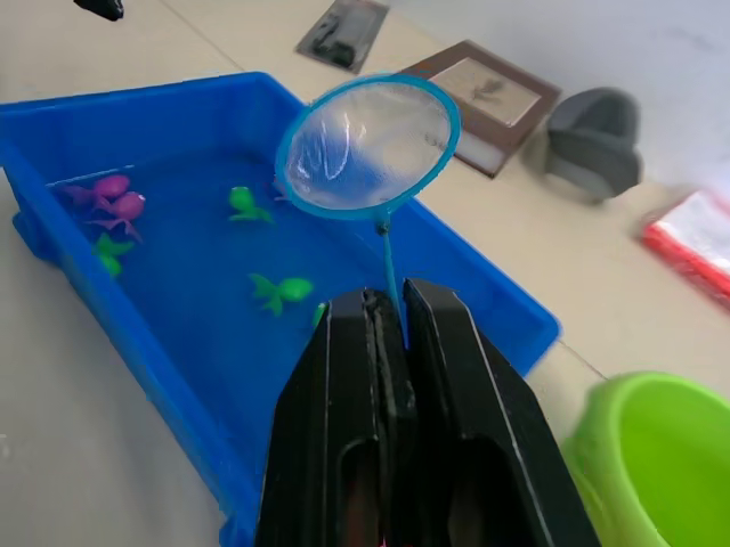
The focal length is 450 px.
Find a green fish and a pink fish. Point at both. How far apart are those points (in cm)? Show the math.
Green fish: at (292, 290), depth: about 28.1 cm
Pink fish: at (128, 207), depth: about 28.4 cm
Gap across the image: about 11.9 cm
Depth gap = 28.4 - 28.1 = 0.3 cm
Straight-line distance = sqrt(gap across the image^2 + depth gap^2) = sqrt(11.9^2 + 0.3^2) = 11.9 cm
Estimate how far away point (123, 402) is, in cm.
23.1
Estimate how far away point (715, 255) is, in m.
0.475
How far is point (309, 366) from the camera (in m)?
0.066
